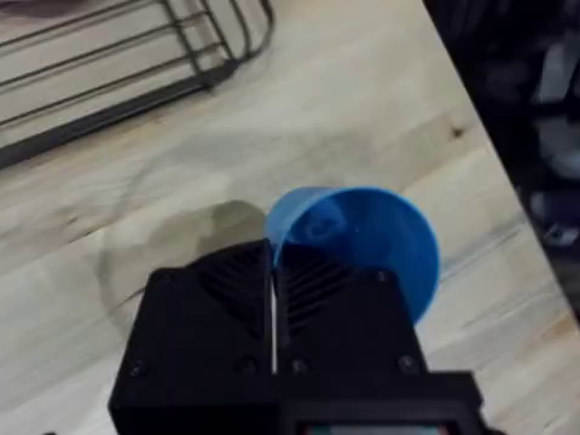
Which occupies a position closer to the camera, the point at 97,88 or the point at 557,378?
the point at 97,88

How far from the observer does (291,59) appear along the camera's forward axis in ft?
1.27

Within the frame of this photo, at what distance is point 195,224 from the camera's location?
1.182ft

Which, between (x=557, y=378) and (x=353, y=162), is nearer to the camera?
(x=353, y=162)

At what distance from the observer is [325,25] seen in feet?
1.31

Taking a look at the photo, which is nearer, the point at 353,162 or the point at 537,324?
the point at 353,162

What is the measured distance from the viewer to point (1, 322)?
1.043ft

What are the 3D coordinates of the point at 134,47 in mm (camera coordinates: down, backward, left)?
(-138, -352, 126)

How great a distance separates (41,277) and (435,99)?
0.38m

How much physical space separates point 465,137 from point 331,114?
138 millimetres

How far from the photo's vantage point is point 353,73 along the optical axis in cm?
40.4

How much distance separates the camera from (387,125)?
0.41 meters

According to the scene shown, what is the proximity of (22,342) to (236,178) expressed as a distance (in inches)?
8.10

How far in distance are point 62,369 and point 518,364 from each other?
1.346 ft

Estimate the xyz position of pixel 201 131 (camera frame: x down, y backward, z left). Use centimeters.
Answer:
(-7.2, -36.4, 7.4)

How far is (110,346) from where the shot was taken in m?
0.34

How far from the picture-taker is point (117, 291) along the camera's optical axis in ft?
1.12

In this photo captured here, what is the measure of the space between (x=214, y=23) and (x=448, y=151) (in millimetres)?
244

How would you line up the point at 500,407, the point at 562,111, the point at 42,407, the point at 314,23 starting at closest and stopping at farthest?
1. the point at 42,407
2. the point at 314,23
3. the point at 500,407
4. the point at 562,111

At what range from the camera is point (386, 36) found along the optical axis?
16.30 inches

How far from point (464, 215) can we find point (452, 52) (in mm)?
612

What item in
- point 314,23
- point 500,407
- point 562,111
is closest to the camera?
point 314,23

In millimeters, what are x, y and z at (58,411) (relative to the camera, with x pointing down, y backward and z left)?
(146, -326, 174)
